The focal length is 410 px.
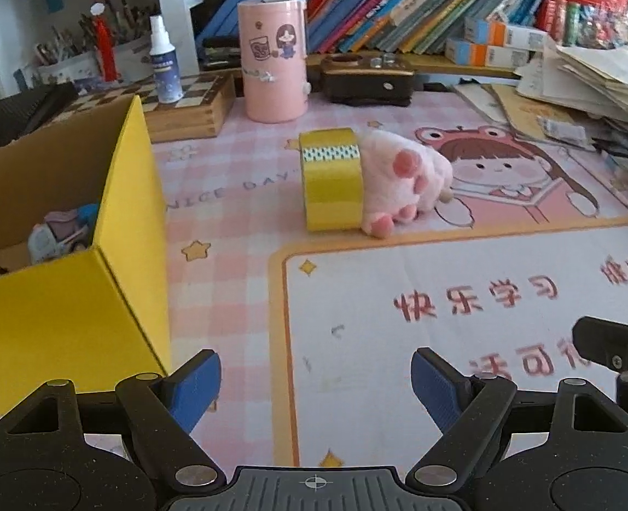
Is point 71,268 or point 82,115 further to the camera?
point 82,115

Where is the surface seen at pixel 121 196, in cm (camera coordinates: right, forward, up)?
(-11.1, 21.5, 3.4)

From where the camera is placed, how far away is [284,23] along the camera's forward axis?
43.0 centimetres

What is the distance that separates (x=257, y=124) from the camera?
51.4cm

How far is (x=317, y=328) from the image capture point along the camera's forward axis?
27.0cm

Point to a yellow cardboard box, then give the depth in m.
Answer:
[42,307], 0.166 m

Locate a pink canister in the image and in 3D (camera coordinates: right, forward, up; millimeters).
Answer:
(273,61), at (-49, 458, 237)

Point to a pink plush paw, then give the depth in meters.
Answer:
(408, 164), 0.291 meters

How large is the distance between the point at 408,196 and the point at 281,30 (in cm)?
27.8

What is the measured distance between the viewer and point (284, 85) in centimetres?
48.2

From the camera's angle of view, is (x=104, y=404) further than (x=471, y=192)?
No

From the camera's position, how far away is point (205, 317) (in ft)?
0.917

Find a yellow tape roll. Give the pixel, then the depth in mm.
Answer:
(332, 178), 290 mm

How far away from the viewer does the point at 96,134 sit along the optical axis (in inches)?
12.29

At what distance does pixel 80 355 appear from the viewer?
0.195m

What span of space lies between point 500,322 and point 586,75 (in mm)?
479

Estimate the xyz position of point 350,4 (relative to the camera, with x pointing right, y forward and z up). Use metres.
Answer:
(0.059, 0.584, 0.415)

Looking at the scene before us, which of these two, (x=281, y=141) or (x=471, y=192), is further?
(x=281, y=141)

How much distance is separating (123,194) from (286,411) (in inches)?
6.30

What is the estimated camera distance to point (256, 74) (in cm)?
47.2

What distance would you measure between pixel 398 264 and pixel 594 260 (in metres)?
0.187
